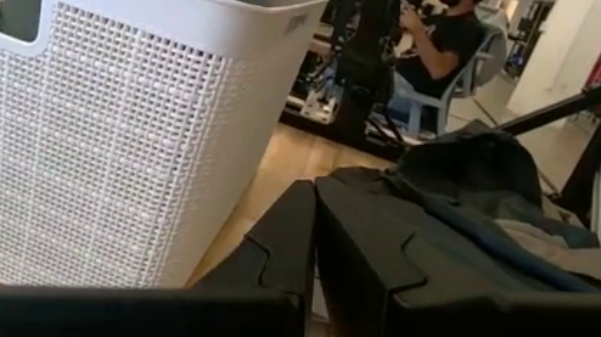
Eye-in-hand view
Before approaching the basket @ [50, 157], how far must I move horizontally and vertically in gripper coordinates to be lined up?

Move the gripper 12.5 centimeters to the left and 4.9 centimeters down.

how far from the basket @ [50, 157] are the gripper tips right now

The gap is 18.4 centimeters.

